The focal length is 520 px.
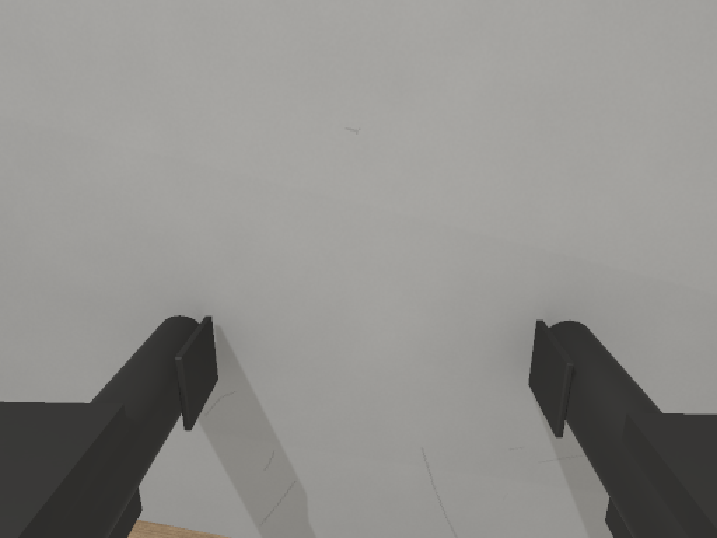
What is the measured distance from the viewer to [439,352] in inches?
5.58

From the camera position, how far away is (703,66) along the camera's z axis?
11.4 cm

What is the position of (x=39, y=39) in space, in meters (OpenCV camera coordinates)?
(-0.072, -0.052, 0.117)

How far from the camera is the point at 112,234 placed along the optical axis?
133 millimetres

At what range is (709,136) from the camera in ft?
0.39

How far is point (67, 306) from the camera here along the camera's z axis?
0.14m

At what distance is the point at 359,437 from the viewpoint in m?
0.15

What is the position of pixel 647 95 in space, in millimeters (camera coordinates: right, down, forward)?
(65, -39, 117)

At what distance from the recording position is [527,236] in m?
0.13

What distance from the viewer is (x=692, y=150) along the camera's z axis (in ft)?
0.40

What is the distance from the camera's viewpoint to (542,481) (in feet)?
0.51

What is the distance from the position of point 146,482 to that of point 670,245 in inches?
6.48

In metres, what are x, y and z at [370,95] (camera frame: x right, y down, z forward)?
(0.003, -0.040, 0.119)
